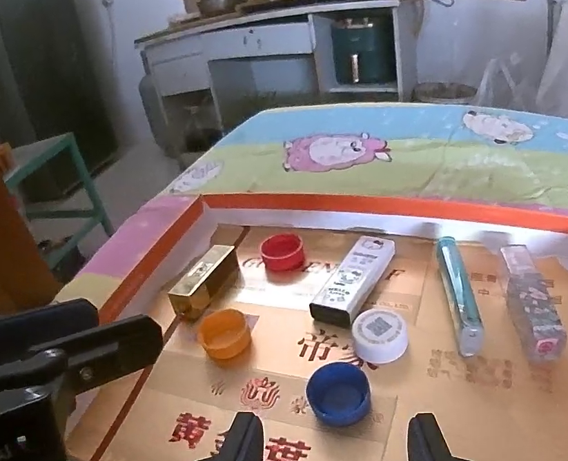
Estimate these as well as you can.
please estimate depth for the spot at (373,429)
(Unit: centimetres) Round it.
18 centimetres
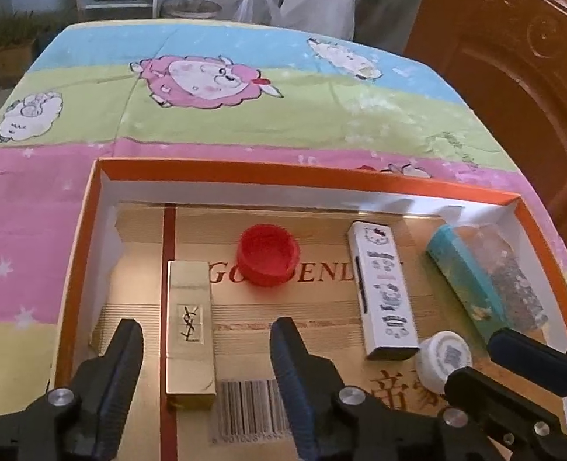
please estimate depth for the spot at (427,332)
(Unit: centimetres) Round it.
18 centimetres
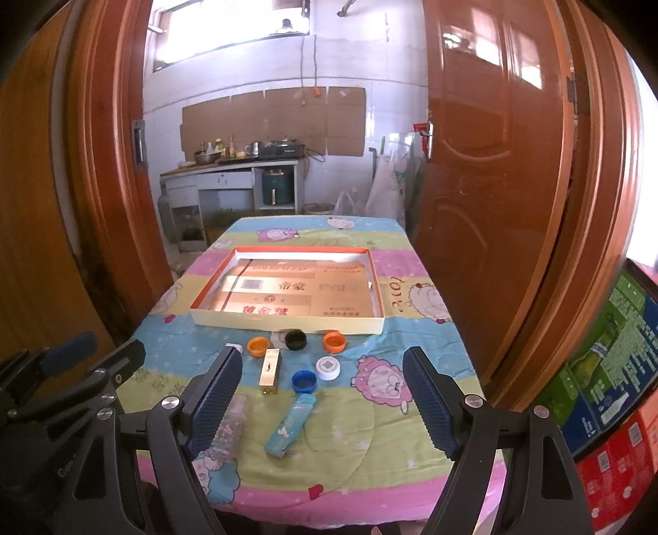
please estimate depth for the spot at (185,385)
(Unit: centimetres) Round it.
28 centimetres
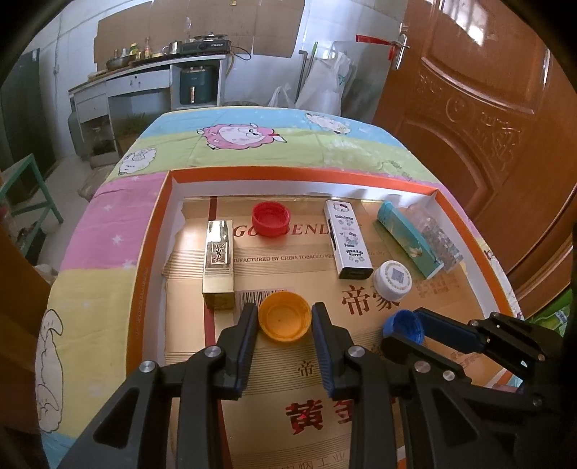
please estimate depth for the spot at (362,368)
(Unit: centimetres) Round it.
7 centimetres
